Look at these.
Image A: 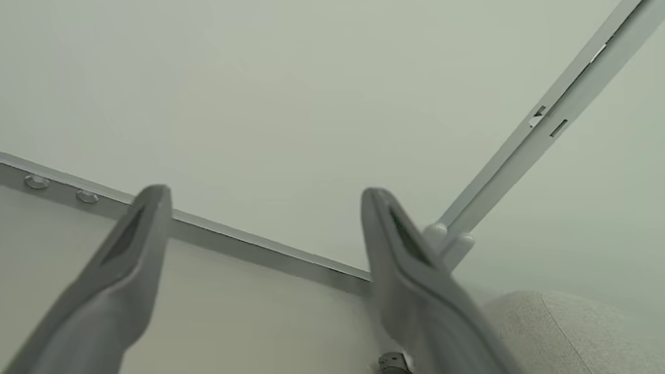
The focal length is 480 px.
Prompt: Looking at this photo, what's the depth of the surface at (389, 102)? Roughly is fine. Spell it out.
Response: Seventy-four centimetres.

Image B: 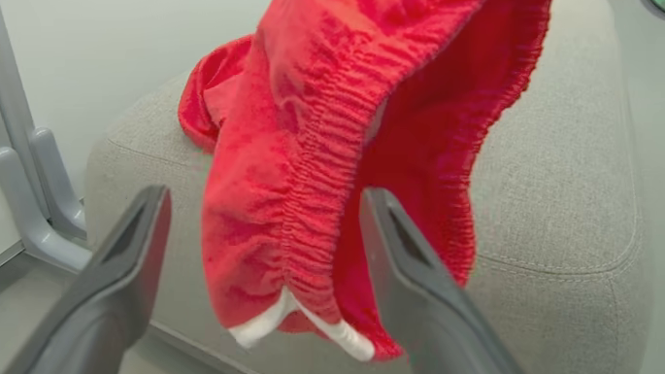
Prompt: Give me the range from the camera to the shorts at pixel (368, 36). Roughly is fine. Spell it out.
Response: Fourteen centimetres.

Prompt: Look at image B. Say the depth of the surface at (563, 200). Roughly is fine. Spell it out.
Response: Thirty-nine centimetres.

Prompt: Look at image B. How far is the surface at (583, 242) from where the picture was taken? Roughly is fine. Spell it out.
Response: Thirty-seven centimetres.

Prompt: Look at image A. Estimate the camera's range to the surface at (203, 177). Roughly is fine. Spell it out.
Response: Seventy-five centimetres.

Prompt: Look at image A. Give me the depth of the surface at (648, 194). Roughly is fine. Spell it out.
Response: Ninety-six centimetres.

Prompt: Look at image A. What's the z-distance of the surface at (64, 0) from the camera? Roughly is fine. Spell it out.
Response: Fifty-six centimetres.

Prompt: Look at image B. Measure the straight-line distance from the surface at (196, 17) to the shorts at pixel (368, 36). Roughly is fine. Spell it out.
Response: Ninety-five centimetres.

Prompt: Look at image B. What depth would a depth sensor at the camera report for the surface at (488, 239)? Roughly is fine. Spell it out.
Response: Thirty-seven centimetres.

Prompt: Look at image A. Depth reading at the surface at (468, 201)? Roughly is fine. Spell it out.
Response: Ninety centimetres.

